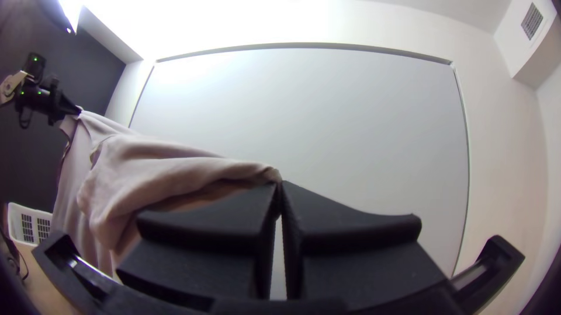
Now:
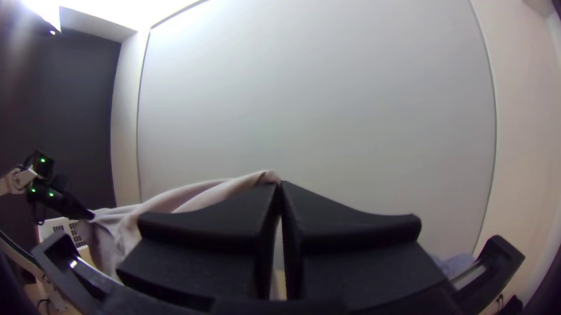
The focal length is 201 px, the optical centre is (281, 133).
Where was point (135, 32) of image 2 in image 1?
[141, 59]
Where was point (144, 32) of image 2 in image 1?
[149, 63]
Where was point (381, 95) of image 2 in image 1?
[352, 179]
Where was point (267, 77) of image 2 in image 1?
[249, 145]
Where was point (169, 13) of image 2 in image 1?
[173, 52]
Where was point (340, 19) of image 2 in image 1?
[327, 100]
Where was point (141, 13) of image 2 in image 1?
[149, 41]
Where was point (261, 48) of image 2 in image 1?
[249, 115]
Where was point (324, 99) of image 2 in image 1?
[297, 175]
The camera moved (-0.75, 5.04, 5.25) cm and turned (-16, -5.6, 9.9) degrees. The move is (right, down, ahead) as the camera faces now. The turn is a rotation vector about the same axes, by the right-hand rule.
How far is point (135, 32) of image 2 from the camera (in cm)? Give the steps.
Match in image 1: (141, 59)
Lens distortion: too large to triangulate
Estimated depth ≈ 110.0 cm
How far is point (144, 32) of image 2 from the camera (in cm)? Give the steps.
Match in image 1: (149, 63)
Lens distortion: too large to triangulate
Estimated depth ≈ 104.1 cm
